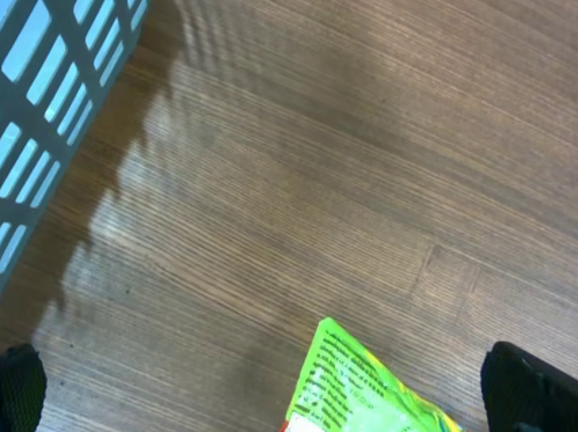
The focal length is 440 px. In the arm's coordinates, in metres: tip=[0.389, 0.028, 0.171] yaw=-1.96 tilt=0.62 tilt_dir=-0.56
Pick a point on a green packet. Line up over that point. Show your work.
Green packet: pixel (356, 413)
Going straight down, the gripper lands at: (229, 312)
Offset right in the picture ~ 0.072 m
Offset up in the picture ~ -0.055 m
Picture right, in the arm's axes = (cos(yaw), sin(yaw)) = (cos(-1.96), sin(-1.96)) = (-0.379, -0.925)
Picture up, in the arm's axes = (-sin(yaw), cos(yaw)) = (0.925, -0.379)
Move = offset right * picture right + offset up * picture up = 0.072 * (-0.379, -0.925) + (-0.055) * (0.925, -0.379) = (-0.078, -0.046) m
Goal = tip + move = (0.389, 0.028) + (-0.078, -0.046) = (0.311, -0.018) m
Distance to move = sqrt((-0.078)**2 + (-0.046)**2) = 0.091 m
Already lined up (within 0.02 m)? 0.091 >= 0.02, so no
